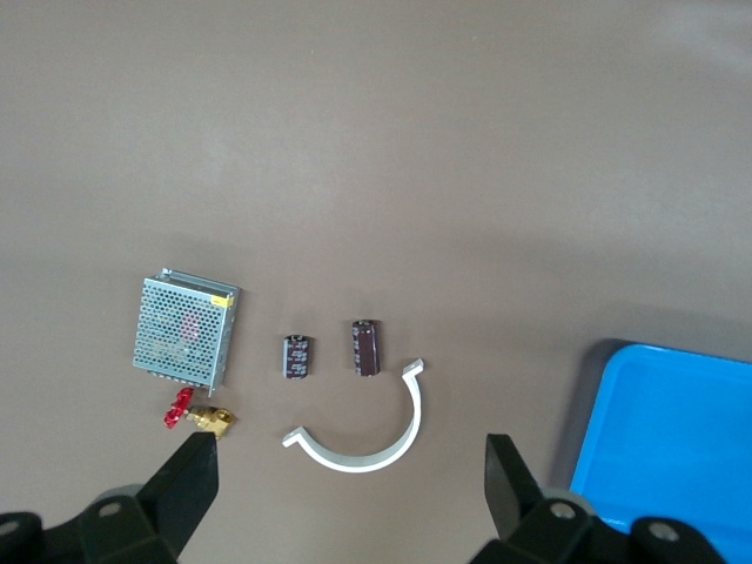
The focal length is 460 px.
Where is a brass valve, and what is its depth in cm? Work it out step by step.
Pixel: (196, 413)
Edge pixels: (191, 407), (228, 428)
Apparent size = sqrt((228 - 191)^2 + (428 - 407)^2) = 43 px
Physical size: about 5.4 cm
Distance from the camera = focal length * physical size / apparent size = 460 * 5.4 / 43 = 57.8 cm
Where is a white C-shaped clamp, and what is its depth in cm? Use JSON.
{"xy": [366, 463], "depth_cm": 56.5}
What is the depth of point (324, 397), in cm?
57.0
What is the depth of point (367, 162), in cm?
51.6
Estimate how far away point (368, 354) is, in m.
0.532
